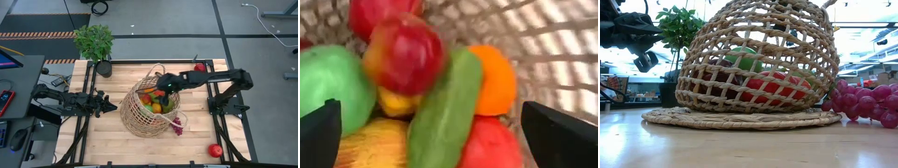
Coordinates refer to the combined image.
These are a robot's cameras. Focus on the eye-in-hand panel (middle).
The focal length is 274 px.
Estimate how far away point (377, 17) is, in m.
0.28
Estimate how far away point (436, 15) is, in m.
0.34
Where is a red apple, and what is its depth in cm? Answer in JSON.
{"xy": [404, 55], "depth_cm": 18.7}
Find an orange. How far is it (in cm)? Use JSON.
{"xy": [497, 79], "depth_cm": 25.2}
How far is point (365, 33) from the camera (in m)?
0.29
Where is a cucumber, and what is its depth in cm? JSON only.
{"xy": [439, 125], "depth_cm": 20.4}
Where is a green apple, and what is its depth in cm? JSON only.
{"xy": [323, 85], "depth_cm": 21.0}
